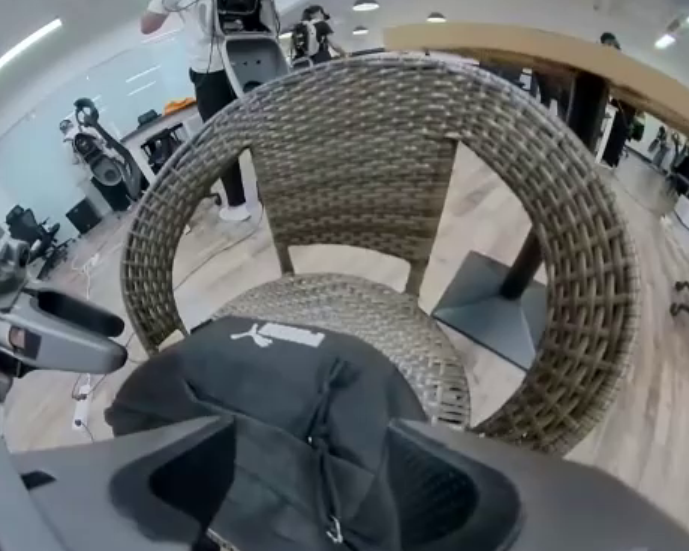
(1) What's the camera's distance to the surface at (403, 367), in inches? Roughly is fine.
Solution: 11
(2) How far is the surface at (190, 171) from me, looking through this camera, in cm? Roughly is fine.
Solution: 28
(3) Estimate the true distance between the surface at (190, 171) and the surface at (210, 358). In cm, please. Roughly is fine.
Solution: 27
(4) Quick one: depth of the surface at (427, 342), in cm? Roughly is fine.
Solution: 29
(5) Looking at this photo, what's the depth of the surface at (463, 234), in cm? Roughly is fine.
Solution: 101
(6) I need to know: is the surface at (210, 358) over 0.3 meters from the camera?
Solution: no
